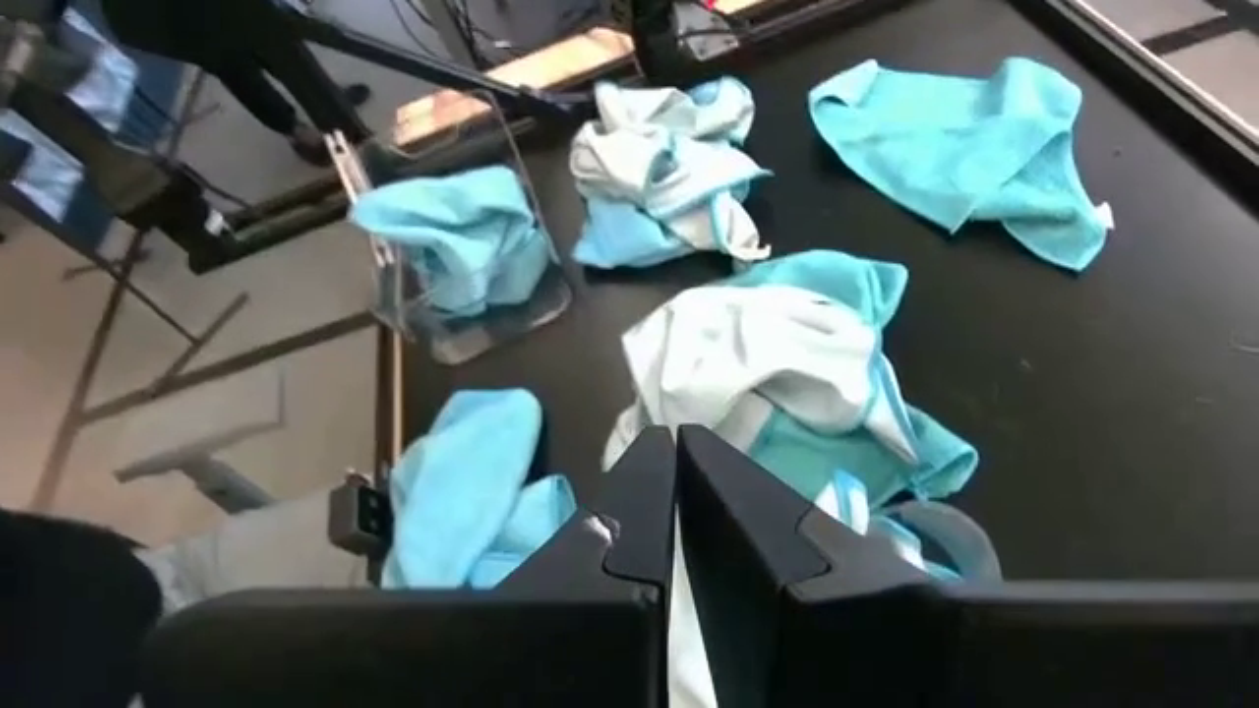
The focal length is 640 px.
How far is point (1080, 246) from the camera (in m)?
0.483
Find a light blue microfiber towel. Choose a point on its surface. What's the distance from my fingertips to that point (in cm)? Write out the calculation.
Where the fingertips would meet: pixel (688, 459), depth ≈ 10.9 cm
Light blue microfiber towel: pixel (955, 140), depth ≈ 56.3 cm
Forward = object depth - fingertip depth = 56.3 - 10.9 = 45.4 cm
Right of the fingertips ≈ 28.1 cm
Down from the fingertips ≈ -20.4 cm
Distance = sqrt(forward^2 + right^2 + down^2) = sqrt(45.4^2 + 28.1^2 + (-20.4)^2) = 57.2 cm
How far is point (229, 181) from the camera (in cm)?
269.7
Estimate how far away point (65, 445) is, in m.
2.055
